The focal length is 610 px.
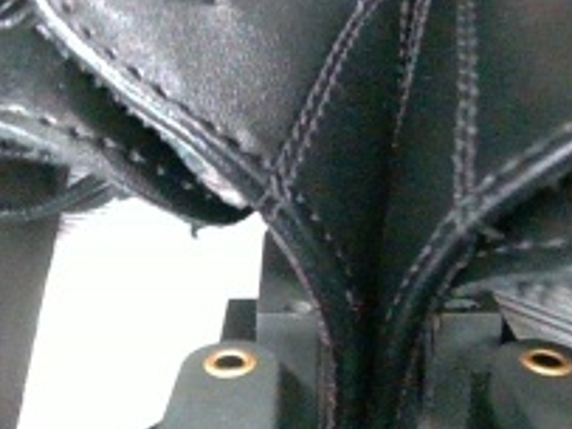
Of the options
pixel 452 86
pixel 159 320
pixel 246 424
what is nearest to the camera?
pixel 246 424

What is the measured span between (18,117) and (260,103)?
3.1 centimetres

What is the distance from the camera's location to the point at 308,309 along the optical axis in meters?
0.086

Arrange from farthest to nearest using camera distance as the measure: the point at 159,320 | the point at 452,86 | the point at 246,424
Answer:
the point at 159,320
the point at 452,86
the point at 246,424

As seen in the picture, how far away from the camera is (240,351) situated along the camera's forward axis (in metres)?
0.078

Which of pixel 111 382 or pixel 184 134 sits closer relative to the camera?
pixel 184 134

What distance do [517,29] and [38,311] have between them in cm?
15.6

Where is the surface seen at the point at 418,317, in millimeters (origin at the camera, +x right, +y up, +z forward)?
(18, -14, 82)

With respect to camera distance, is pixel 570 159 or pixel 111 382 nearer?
pixel 570 159

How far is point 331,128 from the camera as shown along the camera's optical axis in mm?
93

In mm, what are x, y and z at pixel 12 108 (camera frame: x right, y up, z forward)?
(-33, 13, 75)

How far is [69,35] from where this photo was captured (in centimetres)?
7.5

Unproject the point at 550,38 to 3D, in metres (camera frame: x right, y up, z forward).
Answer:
(0.035, 0.023, 0.080)

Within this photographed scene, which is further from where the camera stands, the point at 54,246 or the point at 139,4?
the point at 54,246

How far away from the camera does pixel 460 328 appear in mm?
83

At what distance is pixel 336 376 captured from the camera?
84 mm

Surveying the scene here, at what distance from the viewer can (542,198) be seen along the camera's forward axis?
0.075m

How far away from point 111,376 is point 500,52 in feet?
0.456

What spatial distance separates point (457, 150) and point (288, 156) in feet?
0.076

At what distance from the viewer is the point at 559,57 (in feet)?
0.255

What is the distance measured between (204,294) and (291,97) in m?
0.092

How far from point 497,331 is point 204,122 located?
49 mm

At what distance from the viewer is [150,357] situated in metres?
0.172
